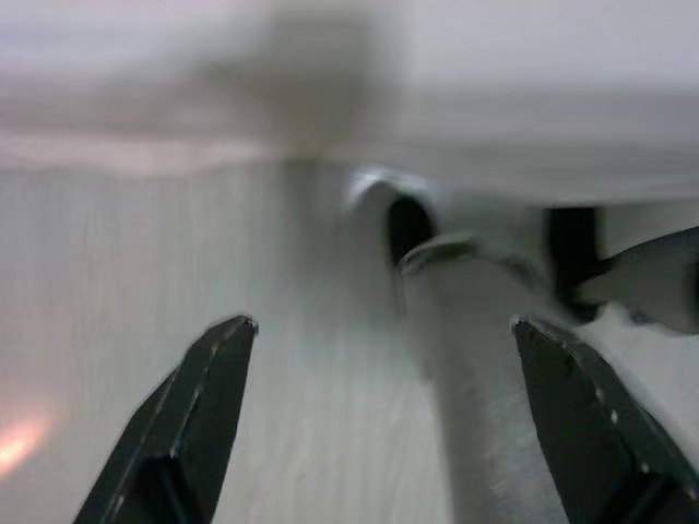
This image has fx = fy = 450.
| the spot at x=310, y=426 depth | 64.8 cm |
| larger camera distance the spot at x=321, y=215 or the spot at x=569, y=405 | the spot at x=321, y=215 |
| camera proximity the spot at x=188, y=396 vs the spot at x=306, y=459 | the spot at x=188, y=396 |
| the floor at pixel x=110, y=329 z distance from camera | 62.5 cm |
